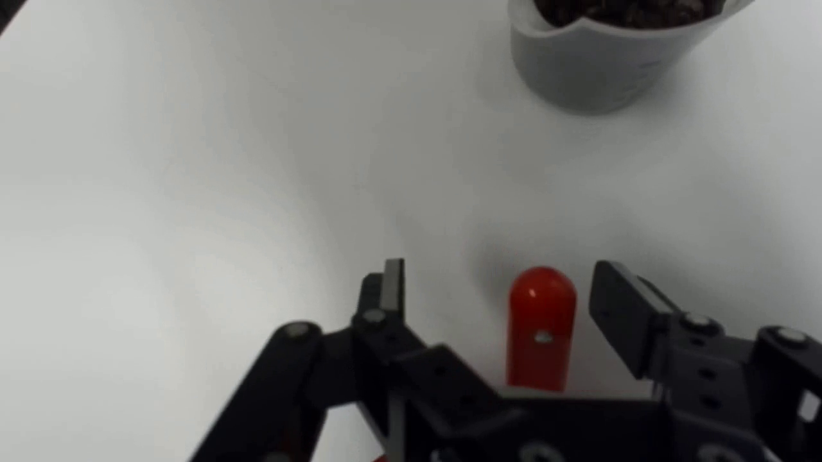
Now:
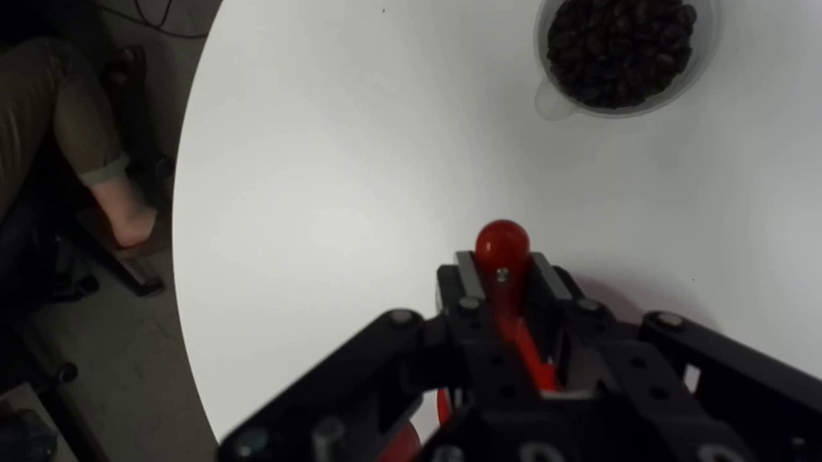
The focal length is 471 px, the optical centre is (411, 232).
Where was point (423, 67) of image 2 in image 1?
[337, 60]
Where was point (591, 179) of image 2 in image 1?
[571, 230]
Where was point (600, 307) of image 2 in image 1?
on the gripper
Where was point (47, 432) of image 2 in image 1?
out of view
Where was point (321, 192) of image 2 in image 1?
[150, 233]
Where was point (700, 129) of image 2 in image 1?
[721, 163]
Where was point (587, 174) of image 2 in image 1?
[565, 221]
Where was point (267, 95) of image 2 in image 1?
[100, 85]
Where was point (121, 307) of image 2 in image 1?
out of view
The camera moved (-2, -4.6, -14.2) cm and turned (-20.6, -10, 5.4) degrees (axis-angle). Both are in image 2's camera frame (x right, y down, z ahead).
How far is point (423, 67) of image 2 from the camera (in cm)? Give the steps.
Same point in image 1: (337, 60)
Lens distortion: small
With the camera's turn undone = (337, 60) rotated by (20.6, 10, -5.4) degrees = (385, -161)
Disparity in y = -161 - 67 = -228 px
Pixels from centre = -161 - 232 = -393 px
Depth = (focal length · move down - pixels from centre · move ahead) / disparity = (471 · (-4.6) - (-393) · (-14.2)) / (-228) = (-2166.6 - 5580.6) / (-228) = -7747.2 / (-228) = 34.0 cm
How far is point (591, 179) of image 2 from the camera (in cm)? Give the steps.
Same point in image 1: (571, 230)
Lens distortion: small
With the camera's turn undone = (571, 230) rotated by (20.6, 10, -5.4) degrees = (678, 22)
Disparity in y = 22 - 179 = -157 px
Pixels from centre = 22 - 232 = -210 px
Depth = (focal length · move down - pixels from centre · move ahead) / disparity = (471 · (-4.6) - (-210) · (-14.2)) / (-157) = (-2166.6 - 2982) / (-157) = -5148.6 / (-157) = 32.8 cm
